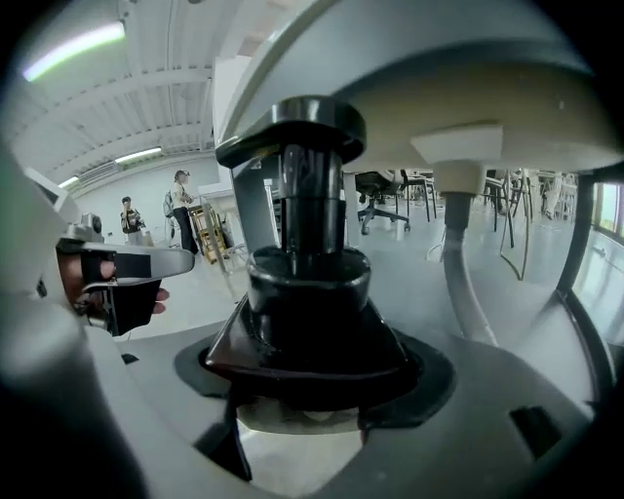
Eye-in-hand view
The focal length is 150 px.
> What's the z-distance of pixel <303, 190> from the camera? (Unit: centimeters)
7.4 centimeters
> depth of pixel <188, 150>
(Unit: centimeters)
301.2 centimeters
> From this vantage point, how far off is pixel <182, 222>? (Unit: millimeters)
2046 millimeters
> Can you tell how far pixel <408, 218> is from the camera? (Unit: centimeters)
102.9 centimeters
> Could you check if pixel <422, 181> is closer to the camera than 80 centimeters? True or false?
false
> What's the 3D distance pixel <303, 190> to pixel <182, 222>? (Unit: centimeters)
297.0 centimeters
